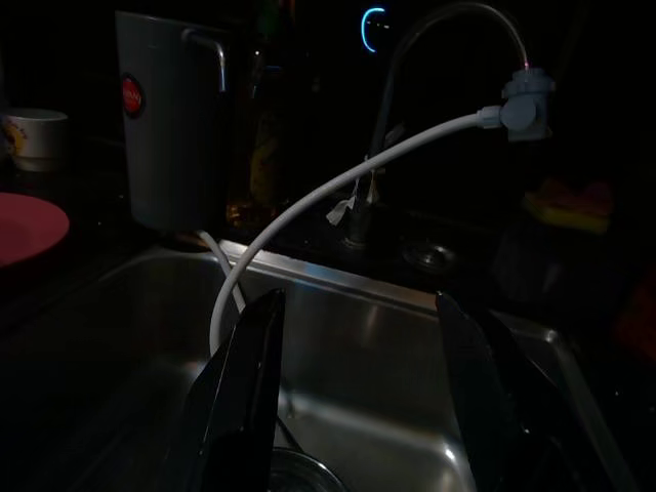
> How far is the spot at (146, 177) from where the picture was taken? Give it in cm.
48.9 cm
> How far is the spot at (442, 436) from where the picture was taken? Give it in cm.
51.7 cm
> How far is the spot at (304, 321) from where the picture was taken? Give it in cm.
51.6 cm
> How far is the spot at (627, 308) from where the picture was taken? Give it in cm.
43.0 cm
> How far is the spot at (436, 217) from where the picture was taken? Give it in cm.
56.8 cm
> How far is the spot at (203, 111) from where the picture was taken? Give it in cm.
46.5 cm
